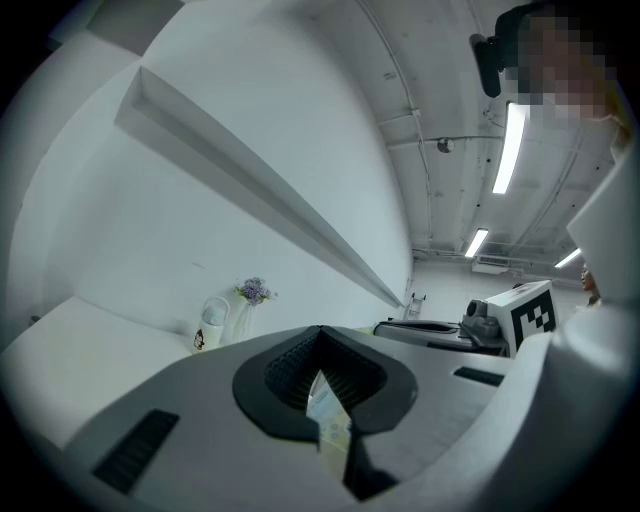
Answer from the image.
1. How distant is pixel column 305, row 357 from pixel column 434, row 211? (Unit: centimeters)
Around 363.2 cm.
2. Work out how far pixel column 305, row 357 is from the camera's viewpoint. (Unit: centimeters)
Depth: 8.5 cm.
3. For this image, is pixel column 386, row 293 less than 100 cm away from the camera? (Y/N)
N
